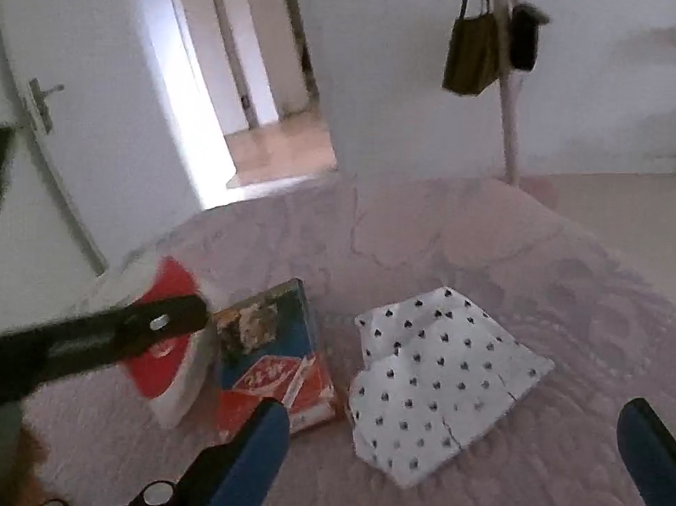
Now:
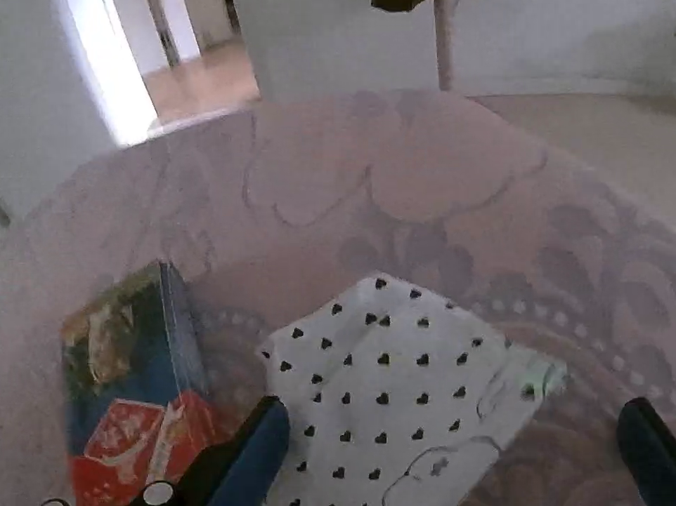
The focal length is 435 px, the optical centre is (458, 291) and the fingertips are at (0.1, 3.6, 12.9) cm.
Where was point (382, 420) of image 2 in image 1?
[438, 375]
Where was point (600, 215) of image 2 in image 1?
[591, 265]
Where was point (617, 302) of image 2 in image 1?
[593, 319]
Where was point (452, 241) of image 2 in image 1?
[491, 279]
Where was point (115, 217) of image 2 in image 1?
[248, 253]
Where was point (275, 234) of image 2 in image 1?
[373, 272]
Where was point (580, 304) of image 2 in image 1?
[567, 318]
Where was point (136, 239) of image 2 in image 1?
[268, 270]
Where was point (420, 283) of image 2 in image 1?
[470, 299]
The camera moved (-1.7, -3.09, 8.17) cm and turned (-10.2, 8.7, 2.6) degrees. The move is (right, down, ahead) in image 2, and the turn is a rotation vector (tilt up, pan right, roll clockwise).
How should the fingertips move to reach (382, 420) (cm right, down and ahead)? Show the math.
Same point in image 1: (438, 375)
Lens distortion: small
Without the rotation = (438, 375) rotated by (10.2, -8.7, -2.6) degrees = (374, 300)
Shift in y = 300 − 420 = -120 px
Pixels from centre = 300 − 291 = 9 px
Depth = (focal length × move down − pixels from centre × move ahead) / shift = (435 × (-3.09) − 9 × 8.17) / (-120) = (-1344.15 − 73.53) / (-120) = -1417.68 / (-120) = 11.8 cm
Right of the camera ≈ -2.2 cm
Down from the camera ≈ 3.7 cm
From the fingertips = (right, down, depth) − fingertips = (-2.2, 3.7, 11.8) − (0.1, 3.6, 12.9) = (-2.3, 0.1, -1.1) cm
Would closing now pinch that exact spot? maybe
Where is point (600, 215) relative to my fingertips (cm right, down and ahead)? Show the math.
Same point in image 1: (591, 265)
Lens distortion: small
Without the rotation = (591, 265) rotated by (10.2, -8.7, -2.6) degrees = (521, 183)
Shift in x = 521 − 600 = -79 px
Pixels from centre = 521 − 458 = 63 px
Depth = (focal length × move right − pixels from centre × move ahead) / shift = (435 × (-1.7) − 63 × 8.17) / (-79) = (-739.5 − 514.71) / (-79) = -1254.21 / (-79) = 15.9 cm
Right of the camera ≈ 5.5 cm
Down from the camera ≈ -2.9 cm
From the fingertips = (right, down, depth) − fingertips = (5.5, -2.9, 15.9) − (0.1, 3.6, 12.9) = (5.4, -6.5, 3.0) cm
Would closing now pinch that exact spot? no
